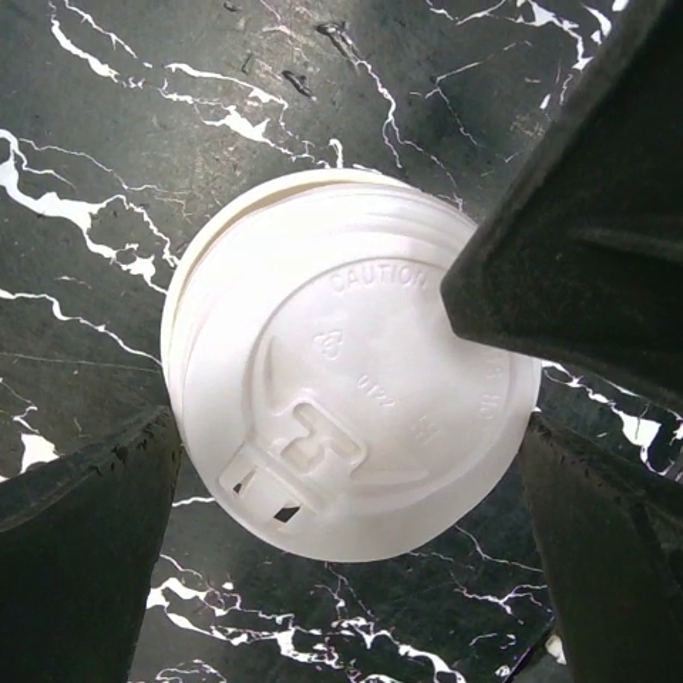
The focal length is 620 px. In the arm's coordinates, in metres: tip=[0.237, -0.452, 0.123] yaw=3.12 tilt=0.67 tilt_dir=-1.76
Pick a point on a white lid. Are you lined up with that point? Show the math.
White lid: at (363, 384)
Where the gripper would land if lowered straight down: (347, 420)
Error right in the image ~ 0.002 m
Error up in the image ~ 0.014 m
Image right, in the arm's axes = (cos(yaw), sin(yaw)) = (cos(3.12), sin(3.12)) = (-1.000, 0.022)
Image up, in the arm's axes = (-sin(yaw), cos(yaw)) = (-0.022, -1.000)
Move = error right * image right + error up * image up = 0.002 * (-1.000, 0.022) + 0.014 * (-0.022, -1.000) = (-0.002, -0.014) m
Goal = tip + move = (0.237, -0.452) + (-0.002, -0.014) = (0.235, -0.466) m
Length of the move = sqrt((-0.002)**2 + (-0.014)**2) = 0.014 m
Lined up (within 0.02 m)? 0.014 < 0.02, so yes
